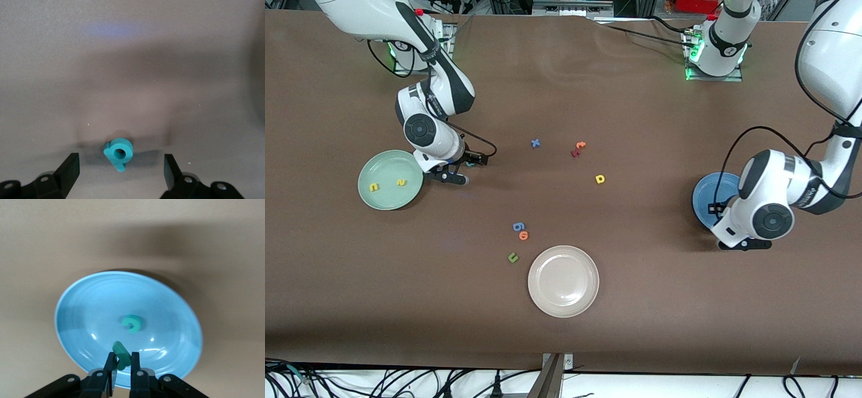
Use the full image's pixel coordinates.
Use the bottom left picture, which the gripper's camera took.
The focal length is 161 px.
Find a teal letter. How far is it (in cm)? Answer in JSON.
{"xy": [120, 353], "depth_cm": 14.5}
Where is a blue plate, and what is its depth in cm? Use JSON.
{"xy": [83, 303], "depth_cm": 22.0}
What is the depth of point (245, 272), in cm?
16.9
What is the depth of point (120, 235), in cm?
17.5
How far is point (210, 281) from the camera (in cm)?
18.0
